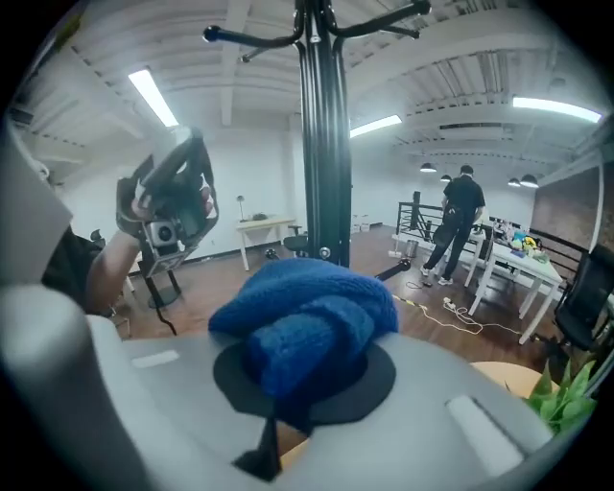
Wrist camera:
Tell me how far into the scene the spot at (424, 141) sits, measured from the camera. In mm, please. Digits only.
3304
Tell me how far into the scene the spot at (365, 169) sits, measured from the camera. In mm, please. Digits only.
3949
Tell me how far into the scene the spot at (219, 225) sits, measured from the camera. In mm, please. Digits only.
2769
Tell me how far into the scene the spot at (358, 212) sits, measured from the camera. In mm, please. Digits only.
4344
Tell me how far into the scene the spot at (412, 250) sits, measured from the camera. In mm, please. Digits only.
2623
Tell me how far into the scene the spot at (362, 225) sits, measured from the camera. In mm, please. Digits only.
4473
